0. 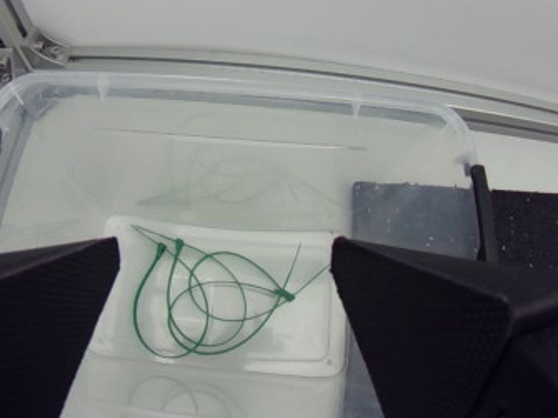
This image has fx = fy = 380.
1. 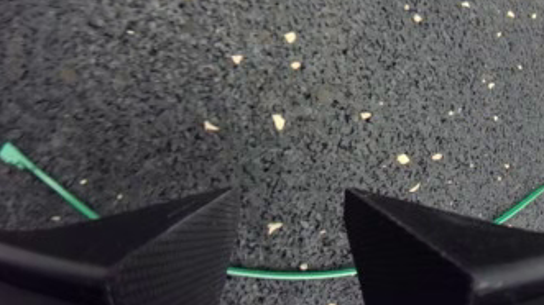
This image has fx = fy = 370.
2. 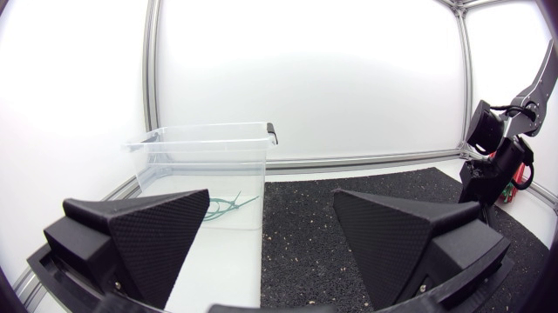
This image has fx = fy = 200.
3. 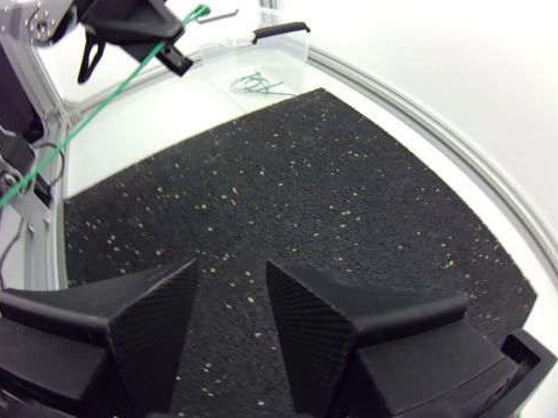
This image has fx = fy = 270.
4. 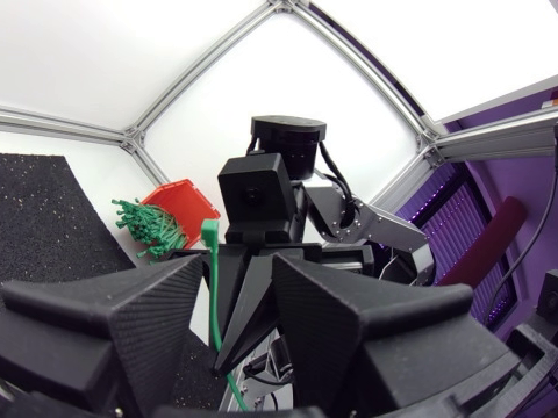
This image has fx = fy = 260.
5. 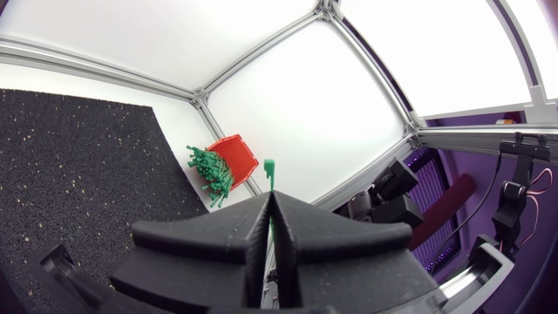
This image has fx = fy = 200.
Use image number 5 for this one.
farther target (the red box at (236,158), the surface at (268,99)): the surface at (268,99)
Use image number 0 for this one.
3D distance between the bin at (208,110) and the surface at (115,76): 5.7 centimetres
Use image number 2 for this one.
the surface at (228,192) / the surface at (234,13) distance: 52.8 centimetres
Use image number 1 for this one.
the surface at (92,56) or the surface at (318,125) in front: the surface at (92,56)
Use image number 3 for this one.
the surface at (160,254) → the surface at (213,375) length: 17.2 centimetres
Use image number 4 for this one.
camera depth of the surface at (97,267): 35.5 centimetres
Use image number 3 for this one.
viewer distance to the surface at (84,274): 29.3 centimetres
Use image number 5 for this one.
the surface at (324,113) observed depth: 81.7 centimetres
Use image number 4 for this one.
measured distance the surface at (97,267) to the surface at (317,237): 62.9 centimetres
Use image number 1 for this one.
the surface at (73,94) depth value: 12.1 centimetres
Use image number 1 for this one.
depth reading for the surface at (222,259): 10.4 centimetres
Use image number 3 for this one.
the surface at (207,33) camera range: 52.0 centimetres
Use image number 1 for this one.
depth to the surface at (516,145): 17.9 centimetres
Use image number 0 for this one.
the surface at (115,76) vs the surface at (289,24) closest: the surface at (115,76)
